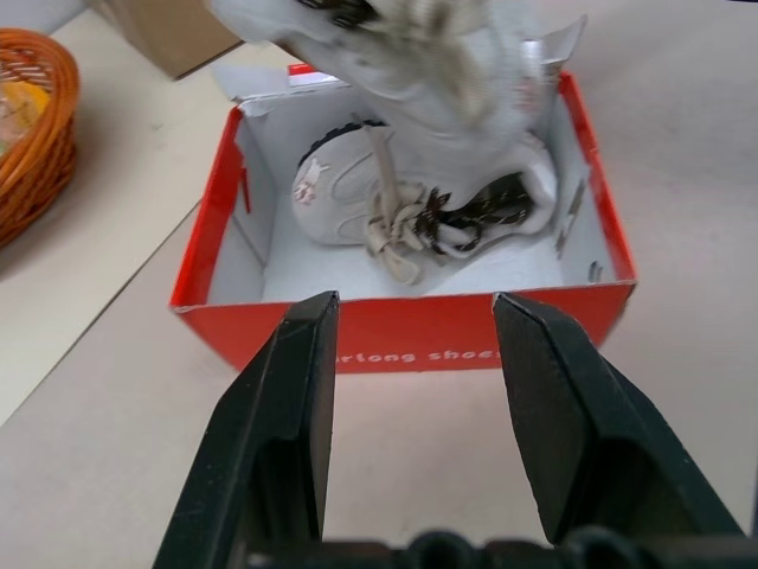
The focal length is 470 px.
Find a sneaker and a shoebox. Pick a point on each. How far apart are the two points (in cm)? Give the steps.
Sneaker: at (361, 192), depth ≈ 27.4 cm
Shoebox: at (249, 266), depth ≈ 27.5 cm
Gap in the image plane ≈ 7.9 cm
Depth gap = 27.5 - 27.4 = 0.1 cm
Straight-line distance = √(gap in the image plane² + depth gap²) = √(7.9² + 0.1²) = 7.9 cm
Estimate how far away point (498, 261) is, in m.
0.274
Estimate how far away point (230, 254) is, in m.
0.252
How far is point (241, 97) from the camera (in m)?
0.272
